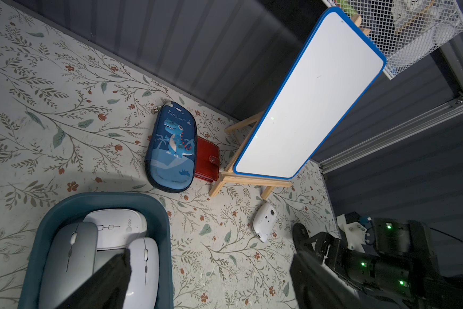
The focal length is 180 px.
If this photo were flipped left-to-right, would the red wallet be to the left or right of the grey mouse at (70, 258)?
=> left
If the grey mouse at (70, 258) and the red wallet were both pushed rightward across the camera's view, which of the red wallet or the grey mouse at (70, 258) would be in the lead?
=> the red wallet
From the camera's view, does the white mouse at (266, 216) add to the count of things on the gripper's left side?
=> no
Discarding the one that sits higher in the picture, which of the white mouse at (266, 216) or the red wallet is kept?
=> the white mouse
